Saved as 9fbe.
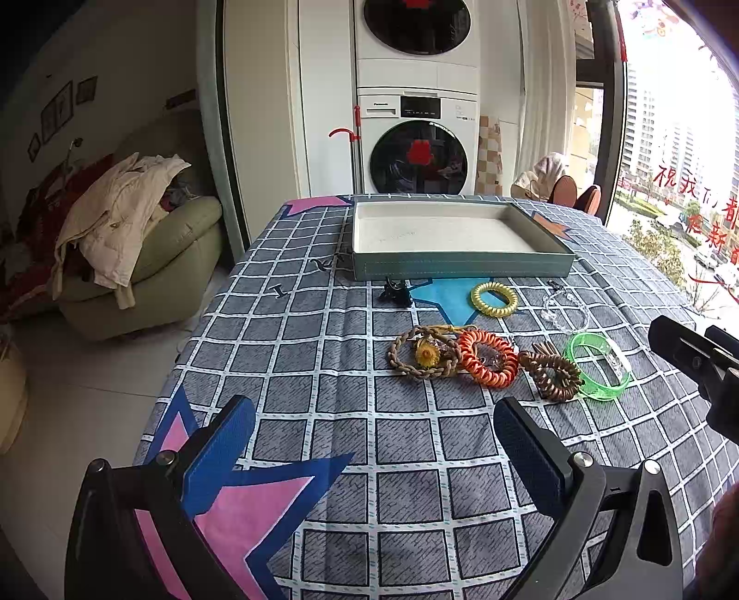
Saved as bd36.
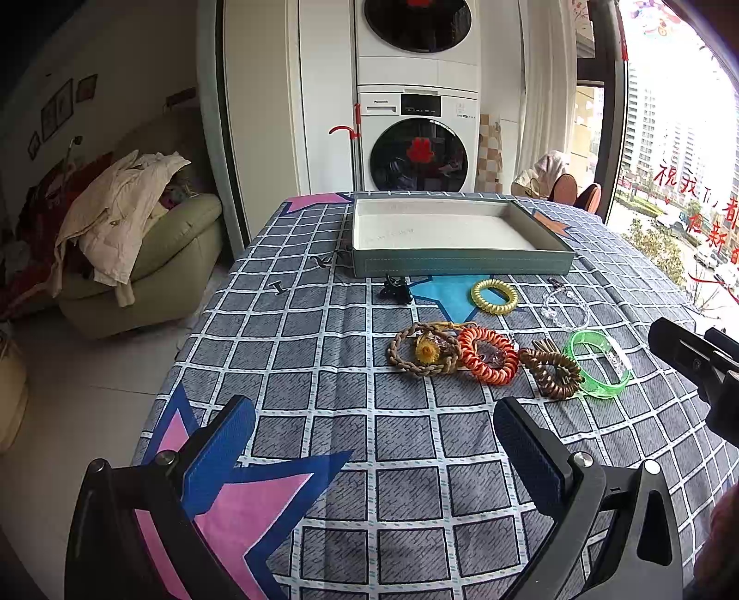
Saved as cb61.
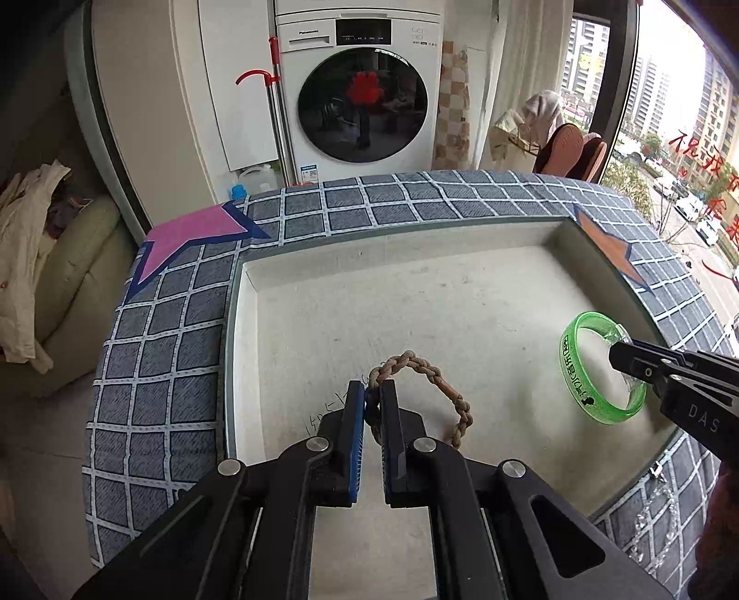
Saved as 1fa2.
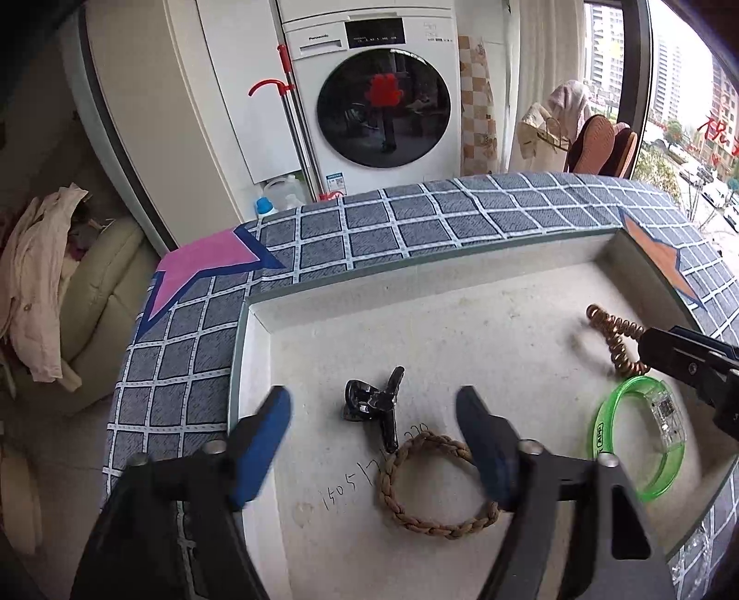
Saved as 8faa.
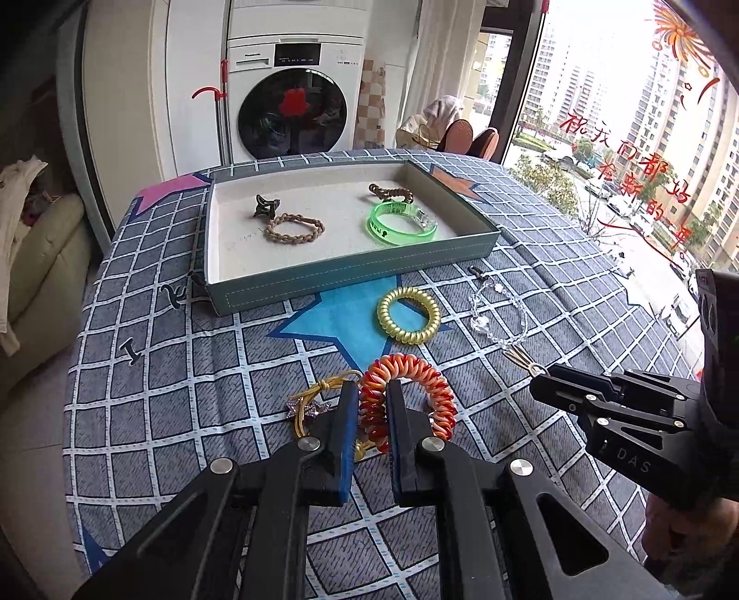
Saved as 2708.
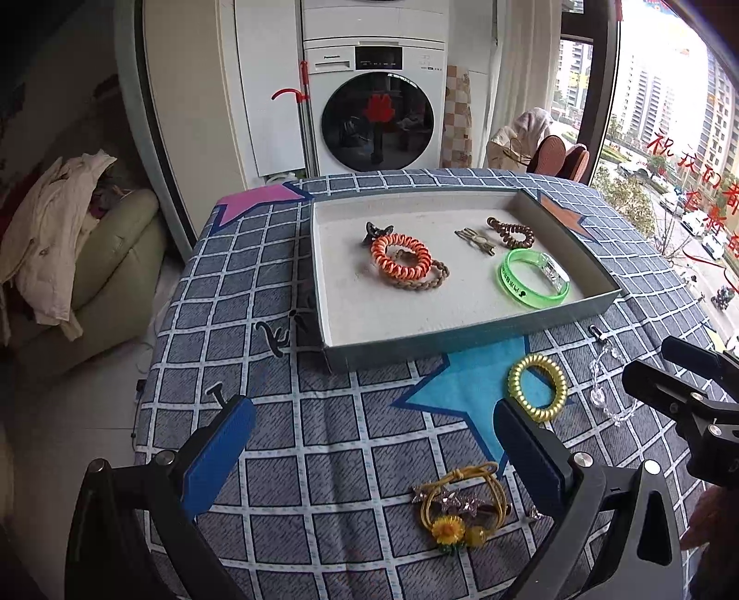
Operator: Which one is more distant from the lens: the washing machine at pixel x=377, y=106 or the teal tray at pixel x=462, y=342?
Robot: the washing machine
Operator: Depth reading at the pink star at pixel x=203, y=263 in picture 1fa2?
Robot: 0.249 m
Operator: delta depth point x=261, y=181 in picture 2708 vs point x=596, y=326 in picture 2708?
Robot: 0.909 m
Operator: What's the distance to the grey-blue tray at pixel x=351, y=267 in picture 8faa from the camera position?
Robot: 0.227 m
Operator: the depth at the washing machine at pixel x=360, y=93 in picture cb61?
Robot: 0.798 m
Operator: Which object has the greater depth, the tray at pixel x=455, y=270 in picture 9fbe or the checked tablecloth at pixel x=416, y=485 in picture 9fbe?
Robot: the tray
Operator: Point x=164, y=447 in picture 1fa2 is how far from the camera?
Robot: 0.140 m
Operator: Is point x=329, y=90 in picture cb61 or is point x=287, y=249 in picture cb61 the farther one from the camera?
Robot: point x=329, y=90 in picture cb61
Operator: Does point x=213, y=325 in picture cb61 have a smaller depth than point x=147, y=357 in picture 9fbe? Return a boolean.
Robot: true
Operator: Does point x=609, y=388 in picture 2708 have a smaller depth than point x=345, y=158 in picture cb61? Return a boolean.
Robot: true
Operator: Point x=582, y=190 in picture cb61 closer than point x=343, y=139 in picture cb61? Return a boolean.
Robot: true
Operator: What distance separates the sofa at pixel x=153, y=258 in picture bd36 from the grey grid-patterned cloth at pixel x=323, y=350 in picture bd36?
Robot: 0.937 m
